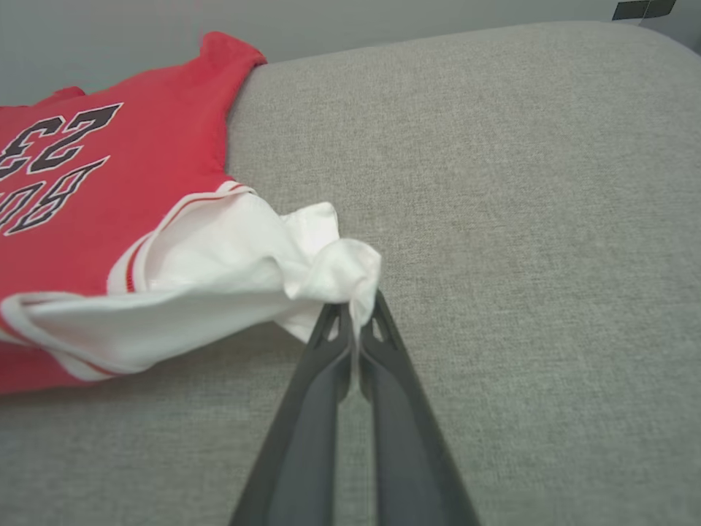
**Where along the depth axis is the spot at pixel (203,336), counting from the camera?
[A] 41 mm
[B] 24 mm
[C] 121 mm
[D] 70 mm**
[C]

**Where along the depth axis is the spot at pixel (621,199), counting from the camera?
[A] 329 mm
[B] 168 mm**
[B]

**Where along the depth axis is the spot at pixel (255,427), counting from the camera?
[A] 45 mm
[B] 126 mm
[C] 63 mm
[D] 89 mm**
[B]

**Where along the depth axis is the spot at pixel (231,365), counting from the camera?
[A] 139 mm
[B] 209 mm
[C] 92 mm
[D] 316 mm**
[A]

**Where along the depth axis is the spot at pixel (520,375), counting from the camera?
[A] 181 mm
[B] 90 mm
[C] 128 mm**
[C]

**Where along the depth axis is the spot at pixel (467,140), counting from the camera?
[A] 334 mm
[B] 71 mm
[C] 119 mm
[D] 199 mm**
[D]

